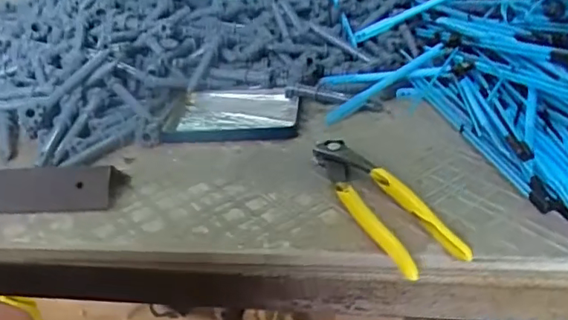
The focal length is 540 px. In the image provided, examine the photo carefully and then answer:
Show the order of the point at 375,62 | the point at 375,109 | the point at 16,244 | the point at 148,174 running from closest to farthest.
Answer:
the point at 16,244 → the point at 148,174 → the point at 375,109 → the point at 375,62

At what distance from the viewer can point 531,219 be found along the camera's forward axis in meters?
0.358

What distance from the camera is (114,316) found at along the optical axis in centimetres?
67.0

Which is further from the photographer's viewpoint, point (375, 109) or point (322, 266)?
point (375, 109)

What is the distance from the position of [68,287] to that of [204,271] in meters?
0.112

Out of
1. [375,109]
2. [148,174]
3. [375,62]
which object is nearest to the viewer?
[148,174]

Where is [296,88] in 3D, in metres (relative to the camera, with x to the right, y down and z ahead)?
(0.012, -0.071, 0.536)

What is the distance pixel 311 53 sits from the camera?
58.9cm

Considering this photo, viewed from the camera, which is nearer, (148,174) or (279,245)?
(279,245)

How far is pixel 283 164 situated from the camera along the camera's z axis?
46.0 centimetres

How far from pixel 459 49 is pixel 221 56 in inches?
9.92

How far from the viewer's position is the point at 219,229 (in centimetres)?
38.7

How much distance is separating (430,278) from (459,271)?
0.062 feet

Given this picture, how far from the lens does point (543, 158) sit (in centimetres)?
39.4

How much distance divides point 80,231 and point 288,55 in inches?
12.36

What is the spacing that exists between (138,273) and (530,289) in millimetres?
266

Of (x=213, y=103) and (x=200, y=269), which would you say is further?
(x=213, y=103)

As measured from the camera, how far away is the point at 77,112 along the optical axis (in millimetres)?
529

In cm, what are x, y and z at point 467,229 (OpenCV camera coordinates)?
(12.1, 4.6, 36.0)

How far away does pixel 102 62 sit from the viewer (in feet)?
1.849

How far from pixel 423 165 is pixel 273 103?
17.8 cm

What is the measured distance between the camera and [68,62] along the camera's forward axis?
22.76 inches

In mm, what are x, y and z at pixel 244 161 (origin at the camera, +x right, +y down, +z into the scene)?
(-34, 2, 468)
